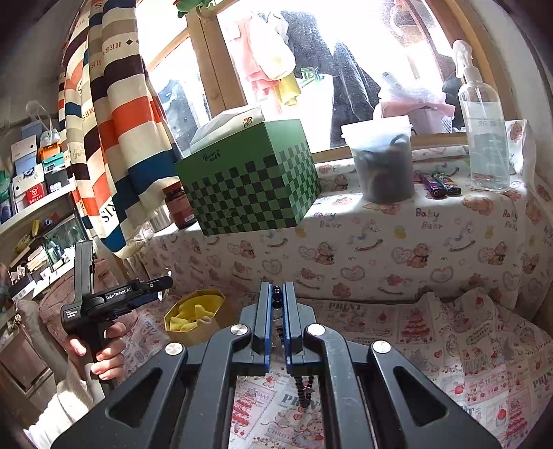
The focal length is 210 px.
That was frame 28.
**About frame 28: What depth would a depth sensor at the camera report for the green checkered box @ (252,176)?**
25.2 cm.

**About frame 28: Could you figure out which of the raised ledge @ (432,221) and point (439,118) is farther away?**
Point (439,118).

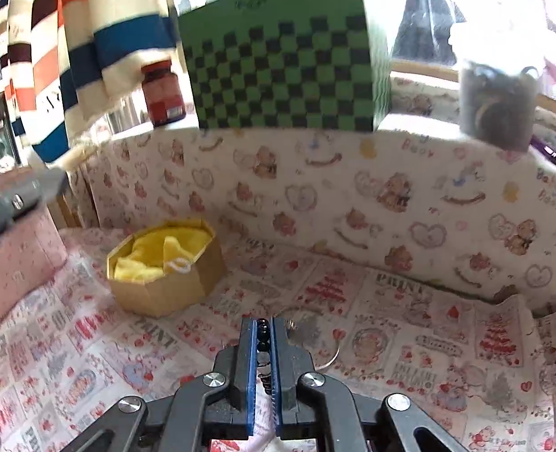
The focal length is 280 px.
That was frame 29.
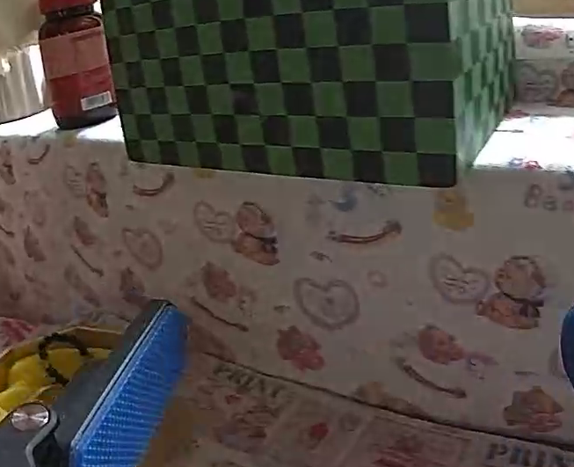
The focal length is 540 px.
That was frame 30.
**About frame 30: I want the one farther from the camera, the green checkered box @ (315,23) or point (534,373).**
Point (534,373).

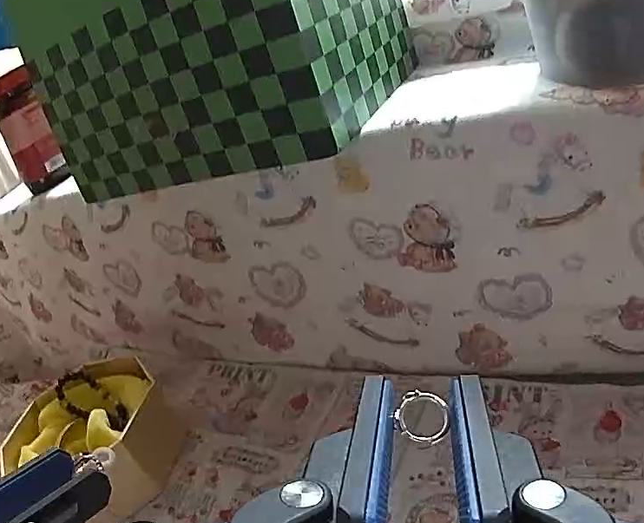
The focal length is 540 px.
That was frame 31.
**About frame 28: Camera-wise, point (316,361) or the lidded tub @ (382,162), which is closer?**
Point (316,361).

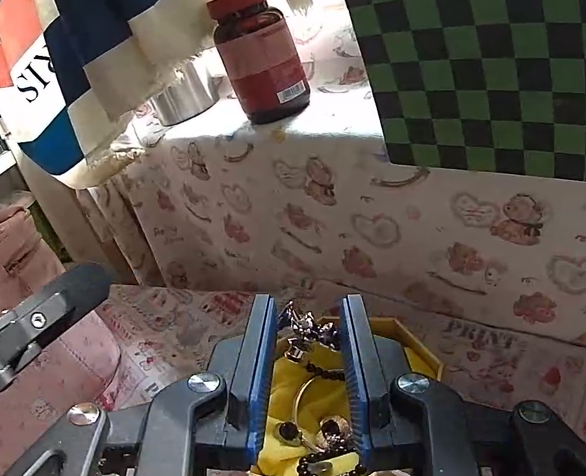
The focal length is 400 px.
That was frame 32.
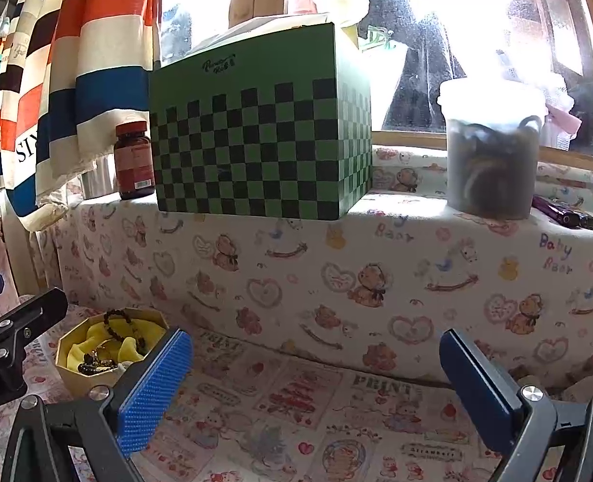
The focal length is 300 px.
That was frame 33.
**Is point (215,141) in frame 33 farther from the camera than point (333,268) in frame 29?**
No.

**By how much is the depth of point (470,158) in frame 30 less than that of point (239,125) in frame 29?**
4.8 cm.

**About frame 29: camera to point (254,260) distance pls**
30.7 cm.

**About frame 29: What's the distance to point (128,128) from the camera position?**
43.8 cm.

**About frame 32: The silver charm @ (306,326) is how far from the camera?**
13.1 cm.

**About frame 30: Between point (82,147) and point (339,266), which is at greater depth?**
Point (82,147).

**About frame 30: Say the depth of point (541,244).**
19.9 cm.

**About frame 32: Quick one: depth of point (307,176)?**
27.1 cm.

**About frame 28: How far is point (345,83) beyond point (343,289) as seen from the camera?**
17.0 cm.

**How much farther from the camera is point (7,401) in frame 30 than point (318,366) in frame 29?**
9.3 cm.

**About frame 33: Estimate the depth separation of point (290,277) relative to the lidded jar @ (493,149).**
7.8 cm.

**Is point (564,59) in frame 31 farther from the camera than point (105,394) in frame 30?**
Yes.

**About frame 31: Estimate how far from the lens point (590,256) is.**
21.5 cm.

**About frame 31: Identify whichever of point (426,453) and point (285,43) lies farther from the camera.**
Point (426,453).

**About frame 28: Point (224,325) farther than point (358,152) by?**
7.0 cm.

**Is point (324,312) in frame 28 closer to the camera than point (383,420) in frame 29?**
No.

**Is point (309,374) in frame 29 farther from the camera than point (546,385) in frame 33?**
No.

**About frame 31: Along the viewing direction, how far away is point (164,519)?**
25.5 cm.

